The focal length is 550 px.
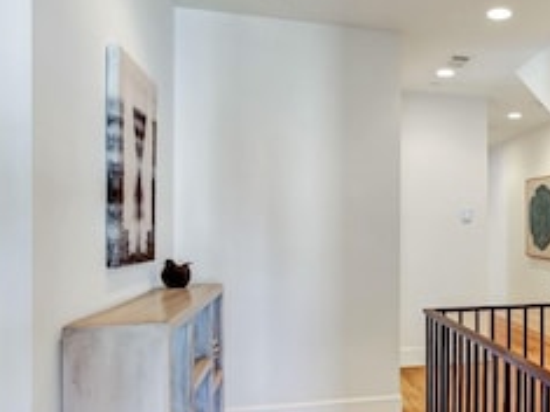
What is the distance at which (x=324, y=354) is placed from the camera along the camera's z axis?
3.82 meters

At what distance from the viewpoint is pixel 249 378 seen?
12.6ft

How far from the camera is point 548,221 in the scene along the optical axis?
19.5ft

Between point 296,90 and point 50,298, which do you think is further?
point 296,90

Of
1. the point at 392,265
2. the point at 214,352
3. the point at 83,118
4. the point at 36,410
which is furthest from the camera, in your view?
the point at 392,265

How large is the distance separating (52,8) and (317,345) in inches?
101

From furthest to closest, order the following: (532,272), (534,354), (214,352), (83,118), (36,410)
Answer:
1. (532,272)
2. (534,354)
3. (214,352)
4. (83,118)
5. (36,410)

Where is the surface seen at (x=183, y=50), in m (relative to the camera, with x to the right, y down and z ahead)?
(-0.49, -1.00, 3.95)

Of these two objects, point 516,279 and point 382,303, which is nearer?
point 382,303

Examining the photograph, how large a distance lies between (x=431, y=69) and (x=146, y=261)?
9.39 feet

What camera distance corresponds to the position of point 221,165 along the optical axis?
393cm

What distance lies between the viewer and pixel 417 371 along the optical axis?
5375 mm

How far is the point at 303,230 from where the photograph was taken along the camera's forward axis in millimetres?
3877

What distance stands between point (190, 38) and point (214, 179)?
0.92m

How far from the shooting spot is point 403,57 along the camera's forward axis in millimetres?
4314

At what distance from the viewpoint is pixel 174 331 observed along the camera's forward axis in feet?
7.27

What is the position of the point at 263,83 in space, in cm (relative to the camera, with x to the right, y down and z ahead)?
(-1, -82, 392)

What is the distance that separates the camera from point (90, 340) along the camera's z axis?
205 centimetres

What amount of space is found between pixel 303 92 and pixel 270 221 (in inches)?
35.6

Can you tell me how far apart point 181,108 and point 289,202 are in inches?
35.2

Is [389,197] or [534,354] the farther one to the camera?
[534,354]

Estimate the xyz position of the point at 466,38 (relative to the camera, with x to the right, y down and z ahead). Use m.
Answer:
(1.41, -1.22, 3.82)

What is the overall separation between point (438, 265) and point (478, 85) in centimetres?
188
